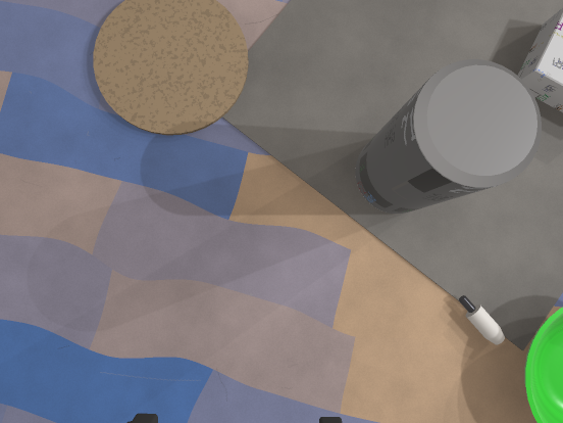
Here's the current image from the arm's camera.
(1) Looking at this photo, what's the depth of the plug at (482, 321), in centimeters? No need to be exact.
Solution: 31 centimeters
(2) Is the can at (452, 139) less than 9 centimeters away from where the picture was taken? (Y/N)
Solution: N
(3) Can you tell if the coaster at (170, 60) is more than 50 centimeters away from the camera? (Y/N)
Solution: N
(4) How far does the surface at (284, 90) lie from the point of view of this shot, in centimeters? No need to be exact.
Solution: 33 centimeters
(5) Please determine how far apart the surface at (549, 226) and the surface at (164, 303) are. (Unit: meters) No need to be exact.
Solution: 0.26 meters
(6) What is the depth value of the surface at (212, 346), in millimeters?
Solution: 319 millimeters
